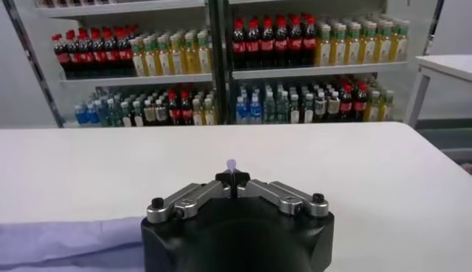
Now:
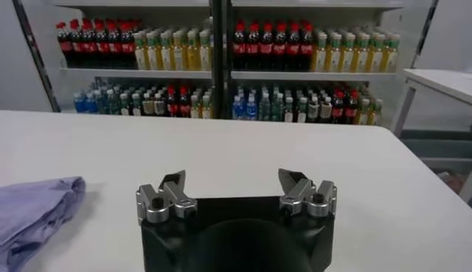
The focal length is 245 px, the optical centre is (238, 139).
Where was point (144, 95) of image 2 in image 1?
[145, 102]
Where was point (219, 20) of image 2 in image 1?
[216, 19]
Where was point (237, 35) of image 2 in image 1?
[236, 33]
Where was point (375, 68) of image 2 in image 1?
[384, 57]
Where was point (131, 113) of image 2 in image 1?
[133, 121]
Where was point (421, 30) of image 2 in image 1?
[433, 14]
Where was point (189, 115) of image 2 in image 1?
[192, 120]
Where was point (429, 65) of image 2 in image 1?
[444, 50]
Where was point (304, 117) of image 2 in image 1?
[312, 114]
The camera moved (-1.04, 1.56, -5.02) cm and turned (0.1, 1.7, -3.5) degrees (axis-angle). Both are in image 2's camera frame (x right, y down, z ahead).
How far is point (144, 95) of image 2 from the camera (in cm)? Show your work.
In image 1: (145, 102)
Lens distortion: small
Without the rotation = (145, 102) rotated by (-0.1, -1.7, 3.5) degrees = (139, 96)
Disparity in x = 139 - 144 = -5 px, too small to triangulate
Depth ≈ 144.0 cm
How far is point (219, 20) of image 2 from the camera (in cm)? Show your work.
In image 1: (216, 19)
Lens distortion: small
Without the rotation = (216, 19) rotated by (-0.1, -1.7, 3.5) degrees = (216, 18)
Disparity in x = 216 - 219 = -3 px, too small to triangulate
Depth ≈ 114.8 cm
